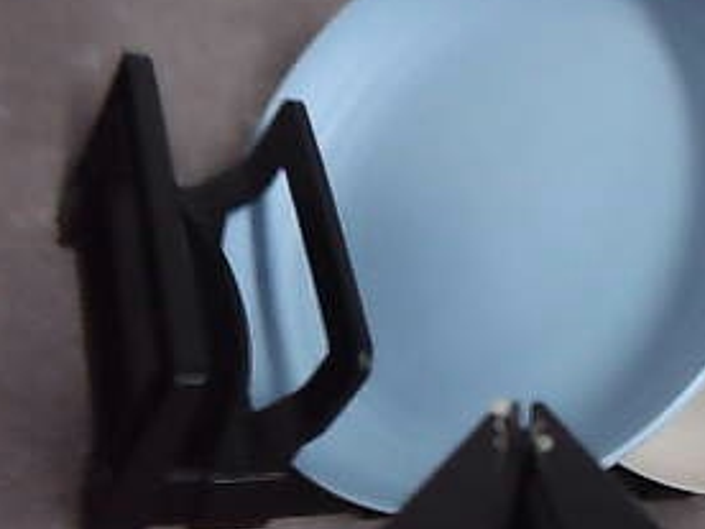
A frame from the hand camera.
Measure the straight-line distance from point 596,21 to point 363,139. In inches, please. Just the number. 3.6
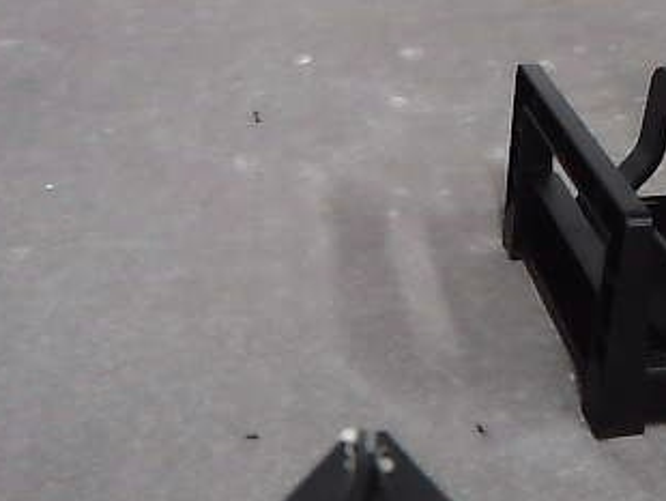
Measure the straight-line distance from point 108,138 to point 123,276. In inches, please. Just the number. 5.3
